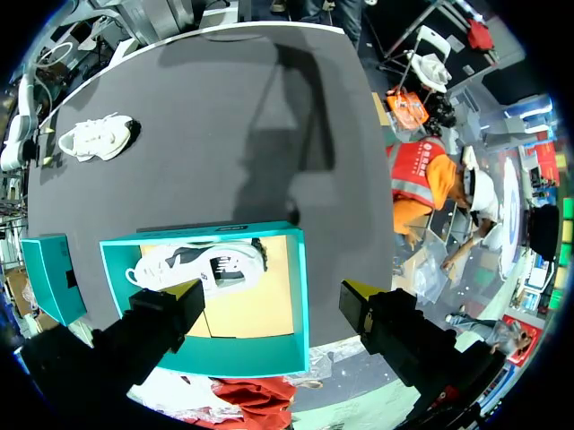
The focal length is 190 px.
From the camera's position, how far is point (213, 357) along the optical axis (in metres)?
0.315

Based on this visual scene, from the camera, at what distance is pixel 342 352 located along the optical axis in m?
1.079

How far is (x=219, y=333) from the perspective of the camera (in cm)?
38.9

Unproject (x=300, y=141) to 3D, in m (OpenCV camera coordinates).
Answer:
(0.047, -0.161, 0.401)

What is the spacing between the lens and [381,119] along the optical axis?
47.69 inches

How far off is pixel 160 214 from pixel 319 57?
592 mm

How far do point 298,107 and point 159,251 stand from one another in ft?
1.439

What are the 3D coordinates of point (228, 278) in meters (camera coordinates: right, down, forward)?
(-0.099, 0.127, 0.348)

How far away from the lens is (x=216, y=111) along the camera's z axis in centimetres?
38.1

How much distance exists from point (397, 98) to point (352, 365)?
2288mm

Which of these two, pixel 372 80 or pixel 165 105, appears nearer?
pixel 165 105

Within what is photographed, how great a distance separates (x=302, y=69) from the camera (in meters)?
0.394

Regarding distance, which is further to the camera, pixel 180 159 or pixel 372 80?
pixel 372 80

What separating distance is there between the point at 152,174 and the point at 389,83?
1978 millimetres

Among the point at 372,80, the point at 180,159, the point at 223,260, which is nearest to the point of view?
the point at 223,260

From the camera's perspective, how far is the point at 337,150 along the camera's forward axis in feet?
1.344

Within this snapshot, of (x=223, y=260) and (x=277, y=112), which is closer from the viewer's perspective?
(x=223, y=260)

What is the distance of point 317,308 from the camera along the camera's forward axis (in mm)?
420

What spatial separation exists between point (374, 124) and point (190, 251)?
20.67 inches

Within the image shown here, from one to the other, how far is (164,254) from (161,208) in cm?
12.2

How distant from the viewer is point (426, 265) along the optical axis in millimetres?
1298

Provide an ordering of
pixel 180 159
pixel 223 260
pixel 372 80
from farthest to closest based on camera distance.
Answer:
1. pixel 372 80
2. pixel 180 159
3. pixel 223 260

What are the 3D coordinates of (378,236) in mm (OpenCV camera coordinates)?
(251, 60, 429)
